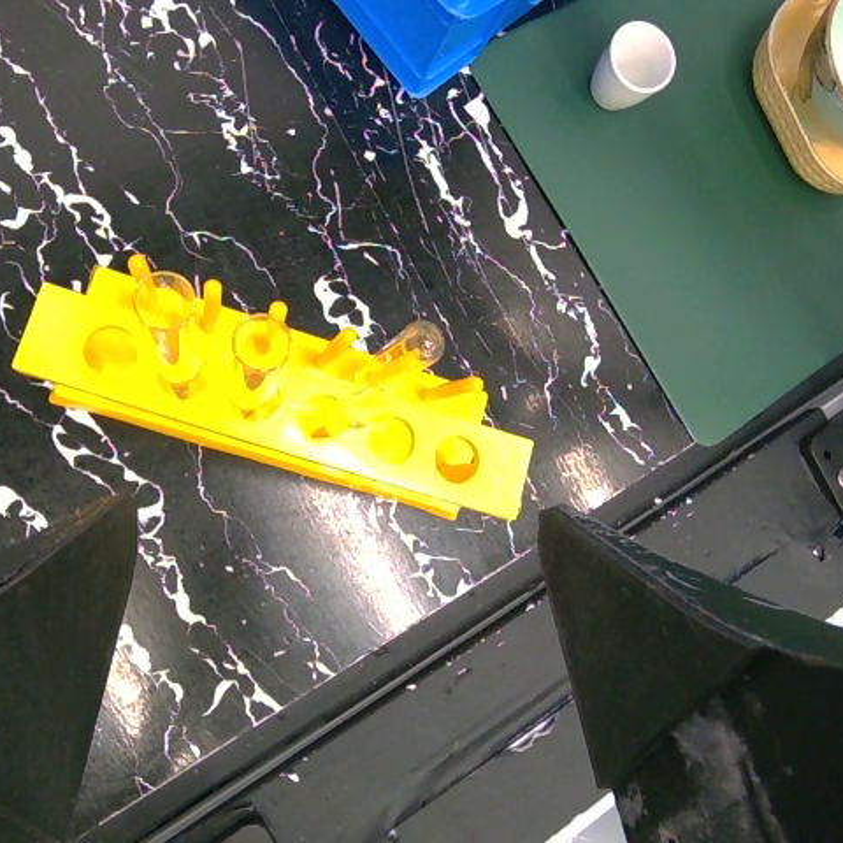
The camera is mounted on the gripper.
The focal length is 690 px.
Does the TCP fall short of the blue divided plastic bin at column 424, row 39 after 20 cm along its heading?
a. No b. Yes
b
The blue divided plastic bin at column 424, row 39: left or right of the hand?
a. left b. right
b
